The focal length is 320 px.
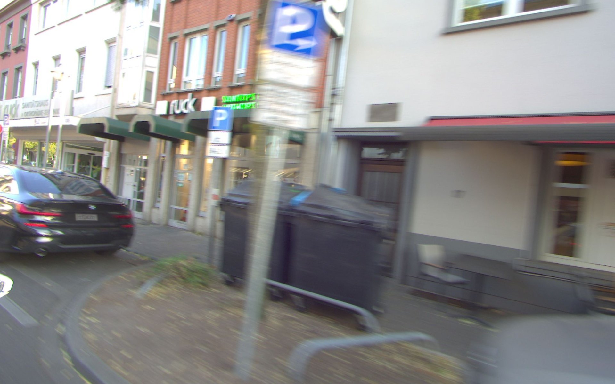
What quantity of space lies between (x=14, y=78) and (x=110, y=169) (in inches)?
476

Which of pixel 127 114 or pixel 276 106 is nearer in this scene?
pixel 276 106

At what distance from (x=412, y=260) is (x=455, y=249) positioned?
0.77m

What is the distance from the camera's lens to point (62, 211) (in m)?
4.56

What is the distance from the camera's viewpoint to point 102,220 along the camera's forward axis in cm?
500

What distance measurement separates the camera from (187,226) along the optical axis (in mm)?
9285

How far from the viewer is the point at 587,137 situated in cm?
320

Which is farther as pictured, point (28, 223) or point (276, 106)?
point (28, 223)

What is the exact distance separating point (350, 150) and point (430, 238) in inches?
91.3

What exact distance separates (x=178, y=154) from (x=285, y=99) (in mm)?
8337

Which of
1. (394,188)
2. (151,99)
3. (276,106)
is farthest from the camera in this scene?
(151,99)

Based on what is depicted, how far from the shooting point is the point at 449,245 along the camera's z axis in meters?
5.59

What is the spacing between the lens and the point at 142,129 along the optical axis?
8.72 m

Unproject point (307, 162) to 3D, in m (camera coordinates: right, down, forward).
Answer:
(-0.02, -0.82, 7.09)

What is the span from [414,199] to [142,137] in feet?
28.2

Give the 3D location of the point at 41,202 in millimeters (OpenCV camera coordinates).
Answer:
(-3734, 23, 4413)

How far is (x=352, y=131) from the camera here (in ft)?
20.7

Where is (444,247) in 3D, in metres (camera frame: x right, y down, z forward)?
(2.40, 0.81, 5.61)

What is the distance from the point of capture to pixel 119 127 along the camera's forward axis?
946cm

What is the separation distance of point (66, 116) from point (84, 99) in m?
2.37

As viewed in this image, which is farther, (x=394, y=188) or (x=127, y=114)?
(x=127, y=114)

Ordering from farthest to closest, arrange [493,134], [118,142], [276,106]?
[118,142] > [493,134] > [276,106]

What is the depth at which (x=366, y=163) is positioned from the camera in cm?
671
